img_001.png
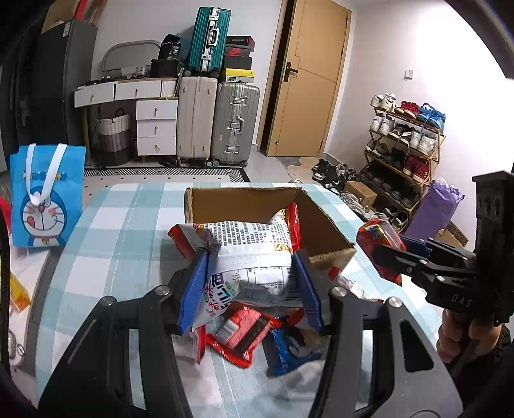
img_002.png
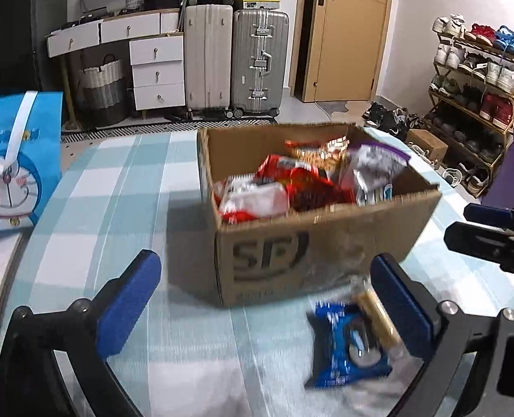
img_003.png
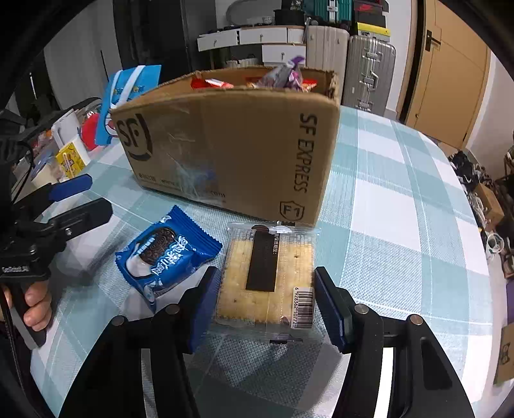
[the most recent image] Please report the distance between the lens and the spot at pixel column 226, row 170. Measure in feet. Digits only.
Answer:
0.5
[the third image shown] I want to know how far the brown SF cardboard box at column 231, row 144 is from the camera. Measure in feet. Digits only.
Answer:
0.4
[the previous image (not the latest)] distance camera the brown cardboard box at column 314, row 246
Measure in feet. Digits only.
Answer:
0.7
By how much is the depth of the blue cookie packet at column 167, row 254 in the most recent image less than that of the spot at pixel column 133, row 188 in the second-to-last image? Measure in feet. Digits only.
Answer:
0.9
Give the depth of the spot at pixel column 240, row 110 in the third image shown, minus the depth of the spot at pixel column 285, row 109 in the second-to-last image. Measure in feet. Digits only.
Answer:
-7.0
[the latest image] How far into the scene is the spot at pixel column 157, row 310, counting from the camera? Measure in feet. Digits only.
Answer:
0.4
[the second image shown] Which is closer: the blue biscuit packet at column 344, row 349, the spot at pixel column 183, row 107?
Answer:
blue biscuit packet at column 344, row 349
